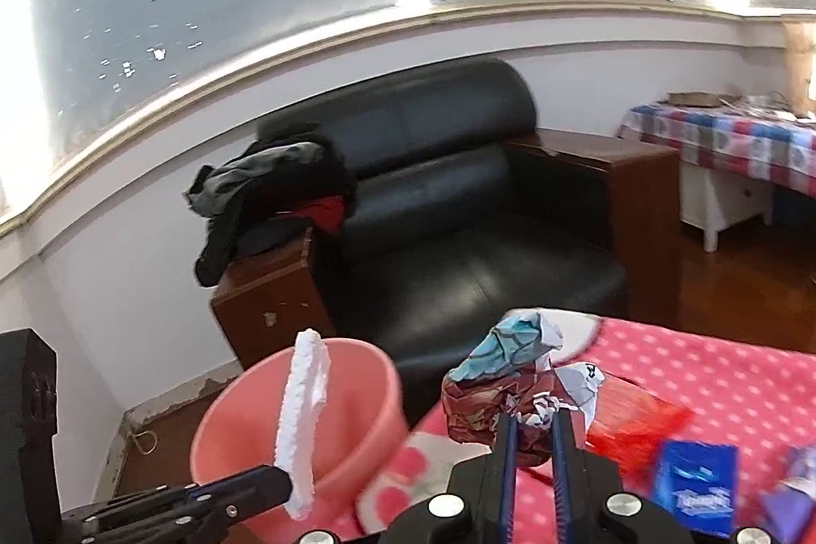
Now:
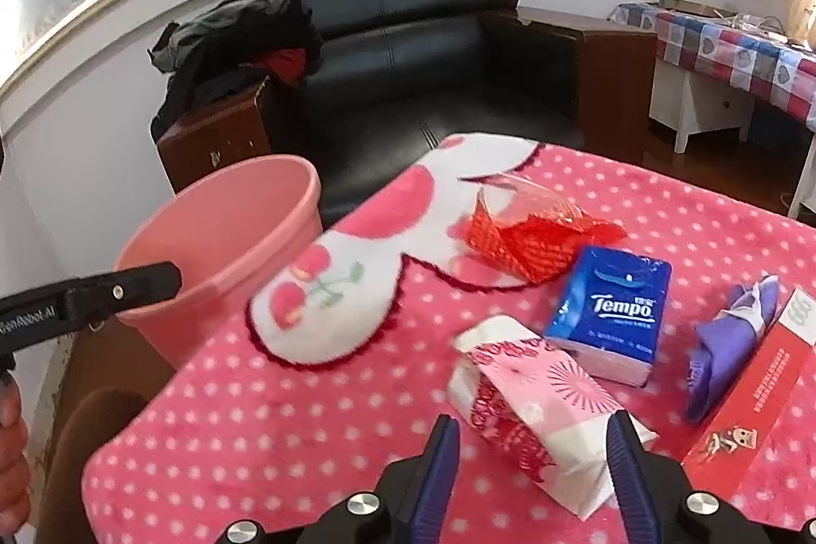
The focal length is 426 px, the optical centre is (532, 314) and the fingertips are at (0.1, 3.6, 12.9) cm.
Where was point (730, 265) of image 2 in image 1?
[785, 423]
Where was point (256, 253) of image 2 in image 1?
[355, 459]
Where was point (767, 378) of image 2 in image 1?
out of view
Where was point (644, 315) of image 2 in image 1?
[721, 505]
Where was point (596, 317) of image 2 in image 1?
[681, 512]
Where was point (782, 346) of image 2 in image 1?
out of view
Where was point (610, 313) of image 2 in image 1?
[693, 508]
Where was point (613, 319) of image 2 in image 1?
[697, 514]
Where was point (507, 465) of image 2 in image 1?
out of view
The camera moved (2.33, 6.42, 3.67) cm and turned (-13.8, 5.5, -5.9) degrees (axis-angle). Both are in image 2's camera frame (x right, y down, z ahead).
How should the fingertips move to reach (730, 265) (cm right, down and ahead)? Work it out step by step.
Match in image 1: (785, 423)
Lens distortion: too large to triangulate
Depth by eye ≈ 26.7 cm
Right of the camera ≈ 13.5 cm
Down from the camera ≈ -3.4 cm
From the fingertips = (right, down, depth) − fingertips = (13.5, -3.4, 26.7) − (0.1, 3.6, 12.9) = (13.4, -7.0, 13.8) cm
Between the fingers? no
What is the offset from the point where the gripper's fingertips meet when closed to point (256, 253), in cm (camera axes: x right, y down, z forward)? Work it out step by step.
Match in image 1: (355, 459)
Lens distortion: too large to triangulate
Depth by eye ≈ 23.5 cm
Right of the camera ≈ -18.1 cm
Down from the camera ≈ -4.0 cm
From the fingertips = (right, down, depth) − fingertips = (-18.1, -4.0, 23.5) − (0.1, 3.6, 12.9) = (-18.2, -7.6, 10.6) cm
Between the fingers? no
